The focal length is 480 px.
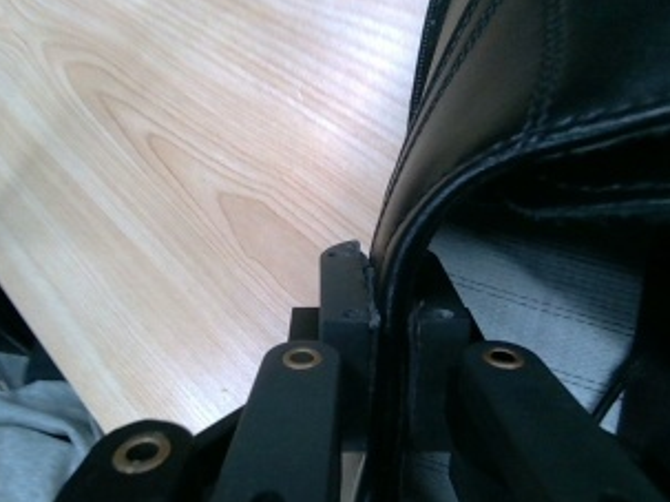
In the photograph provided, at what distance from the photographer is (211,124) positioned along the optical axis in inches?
8.99

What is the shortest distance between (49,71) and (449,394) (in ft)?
1.02

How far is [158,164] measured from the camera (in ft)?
0.79

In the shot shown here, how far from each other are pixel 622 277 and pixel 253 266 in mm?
138

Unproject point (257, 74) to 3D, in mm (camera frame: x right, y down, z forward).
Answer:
(-35, -81, 221)

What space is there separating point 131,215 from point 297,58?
0.11m

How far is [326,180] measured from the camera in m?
0.20

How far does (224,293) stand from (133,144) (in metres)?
0.10

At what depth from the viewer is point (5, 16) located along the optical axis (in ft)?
1.04

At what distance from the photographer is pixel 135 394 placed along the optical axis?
0.23 metres

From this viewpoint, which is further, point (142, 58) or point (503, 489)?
point (142, 58)

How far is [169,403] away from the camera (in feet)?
0.71

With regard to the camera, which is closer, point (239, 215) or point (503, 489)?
point (503, 489)

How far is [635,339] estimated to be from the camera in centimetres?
14.2

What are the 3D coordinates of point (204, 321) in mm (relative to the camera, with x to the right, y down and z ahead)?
(-58, 32, 215)

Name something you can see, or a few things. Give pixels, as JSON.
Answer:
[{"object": "black leather shoe", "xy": [584, 100]}]

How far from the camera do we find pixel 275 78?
21.6cm

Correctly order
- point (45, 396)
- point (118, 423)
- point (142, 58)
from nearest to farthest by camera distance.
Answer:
point (118, 423) < point (142, 58) < point (45, 396)
